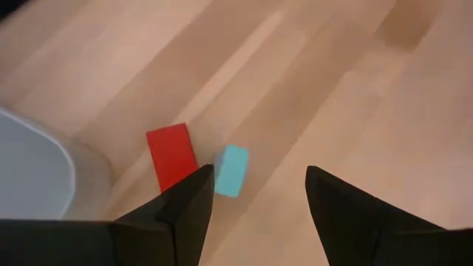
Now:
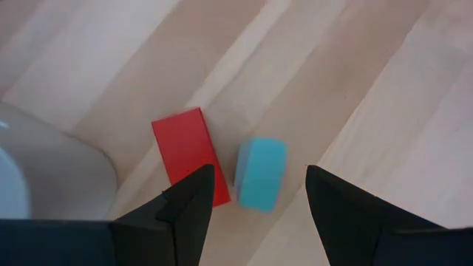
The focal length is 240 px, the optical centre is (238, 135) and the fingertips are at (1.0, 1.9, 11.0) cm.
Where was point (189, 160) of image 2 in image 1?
[175, 163]
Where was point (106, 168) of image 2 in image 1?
[103, 167]
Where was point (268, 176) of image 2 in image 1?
[237, 175]
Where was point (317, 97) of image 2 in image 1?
[275, 121]
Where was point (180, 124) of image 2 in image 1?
[169, 135]
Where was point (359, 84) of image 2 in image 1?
[306, 114]
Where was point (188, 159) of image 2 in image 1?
[175, 162]
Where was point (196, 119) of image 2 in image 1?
[182, 132]
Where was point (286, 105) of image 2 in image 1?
[251, 125]
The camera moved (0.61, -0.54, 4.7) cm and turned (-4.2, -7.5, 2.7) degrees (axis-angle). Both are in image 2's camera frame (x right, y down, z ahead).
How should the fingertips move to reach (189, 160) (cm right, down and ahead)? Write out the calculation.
Match in image 1: (175, 163)
Lens distortion: small
Corrected for the turn = (175, 163) rotated by (4.2, 7.5, -2.7) degrees = (209, 147)
Shift in x = 209 - 189 = 20 px
Pixels from centre = 209 - 238 = -29 px
Depth = (focal length * move right - pixels from centre * move ahead) / shift = (240 * 0.61 - (-29) * 4.7) / 20 = (146.4 - (-136.3)) / 20 = 282.7 / 20 = 14.1 cm
Right of the camera = (x - centre x) * depth / focal length = (189 - 238) * 14.1 / 240 = -2.9 cm
Down from the camera = (y - centre y) * depth / focal length = (160 - 135) * 14.1 / 240 = 1.5 cm
From the fingertips = (right, down, depth) - fingertips = (-2.9, 1.5, 14.1) - (1.0, 1.9, 11.0) = (-3.9, -0.4, 3.1) cm
Between the fingers? no
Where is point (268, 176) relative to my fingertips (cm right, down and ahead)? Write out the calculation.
Match in image 1: (237, 175)
Lens distortion: small
Corrected for the turn = (237, 175) rotated by (4.2, 7.5, -2.7) degrees = (270, 157)
Shift in y = 157 - 176 = -19 px
Pixels from centre = 157 - 135 = 22 px
Depth = (focal length * move down - pixels from centre * move ahead) / shift = (240 * (-0.54) - 22 * 4.7) / (-19) = (-129.6 - 103.4) / (-19) = -233 / (-19) = 12.3 cm
Right of the camera = (x - centre x) * depth / focal length = (268 - 238) * 12.3 / 240 = 1.5 cm
Down from the camera = (y - centre y) * depth / focal length = (176 - 135) * 12.3 / 240 = 2.1 cm
From the fingertips = (right, down, depth) - fingertips = (1.5, 2.1, 12.3) - (1.0, 1.9, 11.0) = (0.5, 0.2, 1.3) cm
Between the fingers? maybe
